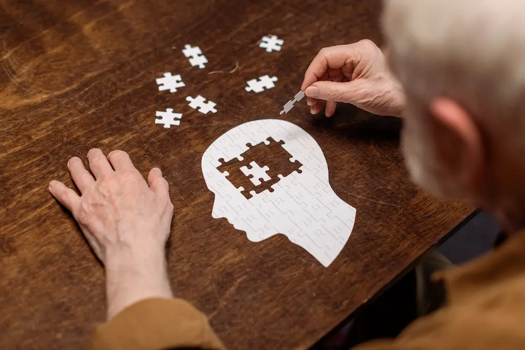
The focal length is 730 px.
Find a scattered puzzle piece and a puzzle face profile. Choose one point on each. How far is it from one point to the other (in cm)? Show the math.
Scattered puzzle piece: pixel (261, 84), depth ≈ 96.5 cm
Puzzle face profile: pixel (277, 187), depth ≈ 86.1 cm
Gap across the image ≈ 13.6 cm
Depth gap = 96.5 - 86.1 = 10.4 cm
Straight-line distance = √(gap across the image² + depth gap²) = √(13.6² + 10.4²) = 17.1 cm
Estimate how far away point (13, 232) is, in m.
0.806
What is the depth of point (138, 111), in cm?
92.0
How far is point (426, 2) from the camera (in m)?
0.611
